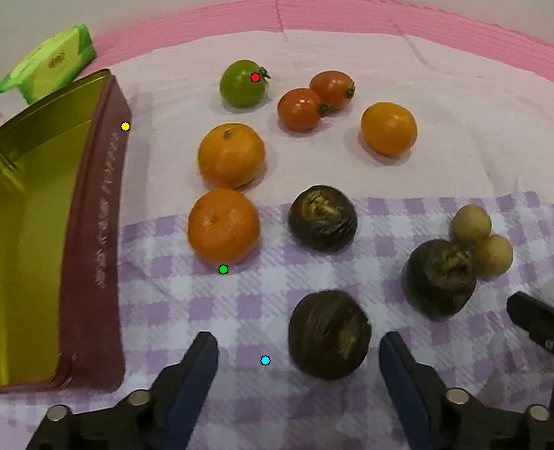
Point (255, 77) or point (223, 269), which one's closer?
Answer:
point (223, 269)
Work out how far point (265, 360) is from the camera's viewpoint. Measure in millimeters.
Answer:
137 millimetres
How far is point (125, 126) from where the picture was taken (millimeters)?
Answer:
220 millimetres
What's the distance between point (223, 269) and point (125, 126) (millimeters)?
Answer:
155 millimetres
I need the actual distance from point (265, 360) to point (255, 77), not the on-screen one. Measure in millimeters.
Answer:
192 millimetres
